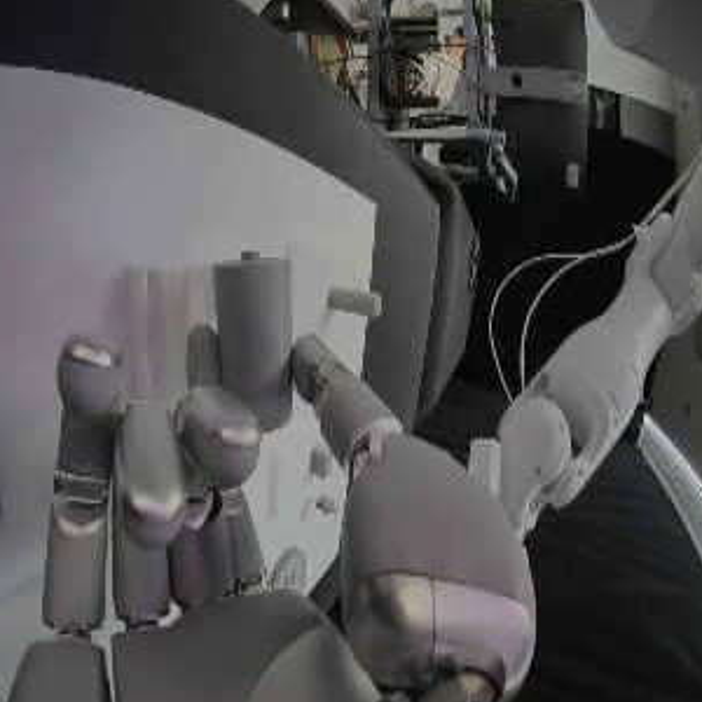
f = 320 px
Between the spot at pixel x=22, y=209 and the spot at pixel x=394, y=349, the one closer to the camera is the spot at pixel x=22, y=209.
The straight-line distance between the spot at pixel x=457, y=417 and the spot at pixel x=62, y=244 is 265.1 centimetres.
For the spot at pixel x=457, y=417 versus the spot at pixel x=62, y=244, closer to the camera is the spot at pixel x=62, y=244.
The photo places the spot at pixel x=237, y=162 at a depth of 15.0 centimetres.
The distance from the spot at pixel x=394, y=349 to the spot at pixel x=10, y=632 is 47.3 centimetres.
